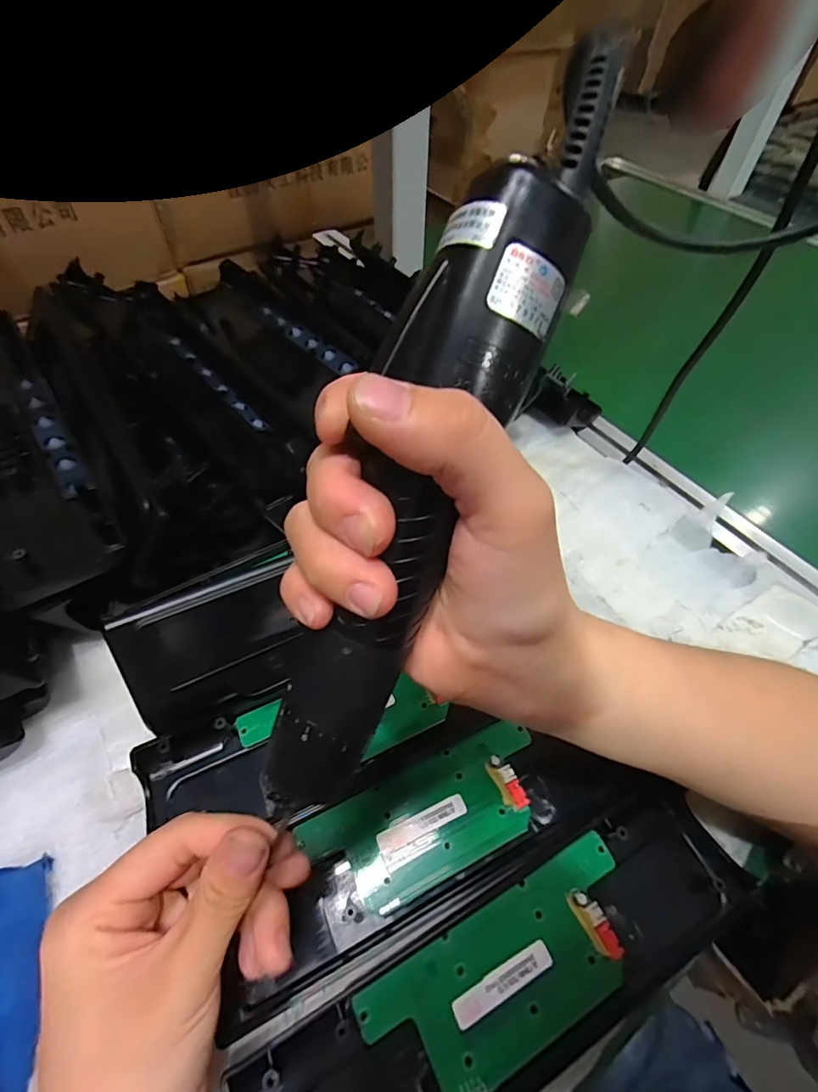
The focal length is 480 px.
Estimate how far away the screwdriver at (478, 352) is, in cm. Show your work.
Edge pixels: (612, 34), (265, 803)
Actual span parallel to the image plane ≈ 24.9 cm
Span in the image = sqrt((612 - 265)^2 + (803 - 34)^2) = 844 px
Depth = focal length * actual span / span in the image = 480 * 24.9 / 844 = 14.2 cm
